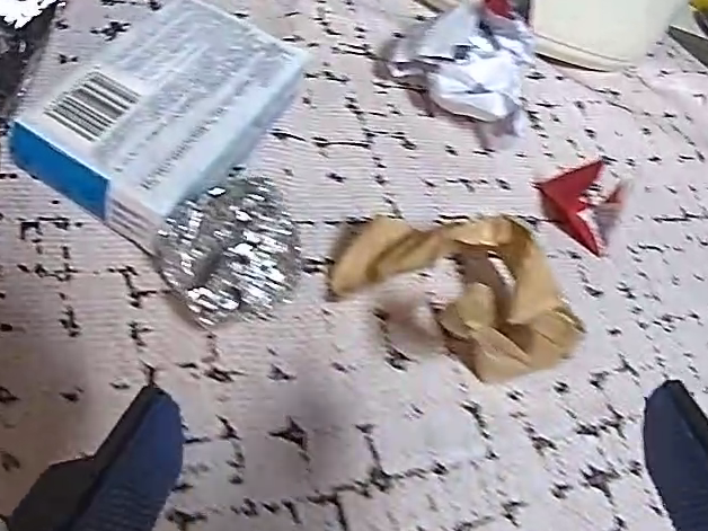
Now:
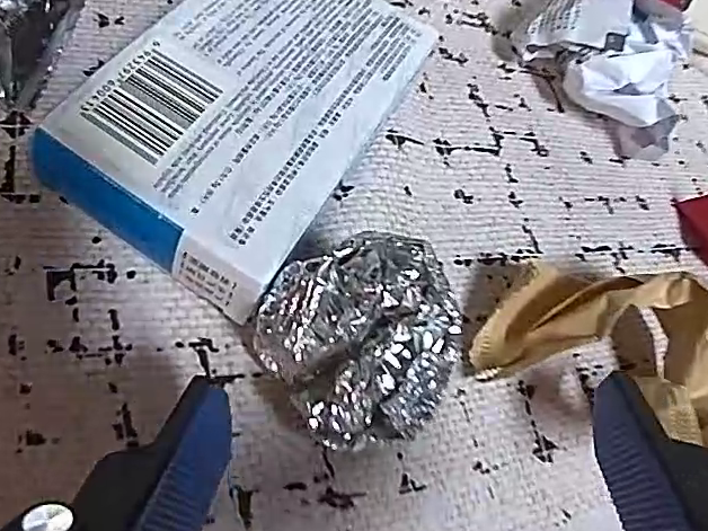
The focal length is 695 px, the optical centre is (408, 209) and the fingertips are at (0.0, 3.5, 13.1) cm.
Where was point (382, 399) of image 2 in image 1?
[236, 280]
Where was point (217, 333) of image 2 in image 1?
[137, 263]
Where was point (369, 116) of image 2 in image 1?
[248, 112]
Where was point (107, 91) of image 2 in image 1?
[62, 98]
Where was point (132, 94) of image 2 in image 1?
[79, 99]
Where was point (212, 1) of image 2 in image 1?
[137, 39]
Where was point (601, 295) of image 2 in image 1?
[434, 235]
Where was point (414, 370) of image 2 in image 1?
[259, 259]
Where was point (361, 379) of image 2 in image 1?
[223, 269]
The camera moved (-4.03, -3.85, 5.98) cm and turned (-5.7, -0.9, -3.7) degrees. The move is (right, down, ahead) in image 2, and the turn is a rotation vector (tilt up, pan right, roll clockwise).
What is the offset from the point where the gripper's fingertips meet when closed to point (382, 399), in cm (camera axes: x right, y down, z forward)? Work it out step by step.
Match in image 1: (236, 280)
Lens distortion: small
With the camera's turn undone = (236, 280) rotated by (5.7, 0.9, 3.7) degrees = (246, 200)
Parallax in y = 200 - 399 = -199 px
Pixels from centre = 200 - 209 = -9 px
Depth = (focal length × move down - pixels from centre × move ahead) / parallax = (695 × (-3.85) - (-9) × 5.98) / (-199) = (-2675.75 - (-53.82)) / (-199) = -2621.93 / (-199) = 13.2 cm
Right of the camera = (x - centre x) × depth / focal length = (382 - 408) × 13.2 / 695 = -0.5 cm
Down from the camera = (y - centre y) × depth / focal length = (399 - 209) × 13.2 / 695 = 3.6 cm
From the fingertips = (right, down, depth) - fingertips = (-0.5, 3.6, 13.2) - (0.0, 3.5, 13.1) = (-0.5, 0.1, 0.1) cm
Between the fingers? yes
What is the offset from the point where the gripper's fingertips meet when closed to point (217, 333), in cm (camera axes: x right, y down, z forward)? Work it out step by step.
Match in image 1: (137, 263)
Lens distortion: large, but it mostly cancels out here
With the camera's turn undone = (137, 263) rotated by (5.7, 0.9, 3.7) degrees = (149, 177)
Parallax in y = 177 - 333 = -156 px
Pixels from centre = 177 - 209 = -32 px
Depth = (focal length × move down - pixels from centre × move ahead) / parallax = (695 × (-3.85) - (-32) × 5.98) / (-156) = (-2675.75 - (-191.36)) / (-156) = -2484.39 / (-156) = 15.9 cm
Right of the camera ≈ -4.6 cm
Down from the camera ≈ 2.9 cm
From the fingertips = (right, down, depth) - fingertips = (-4.6, 2.9, 15.9) - (0.0, 3.5, 13.1) = (-4.6, -0.6, 2.8) cm
Between the fingers? no
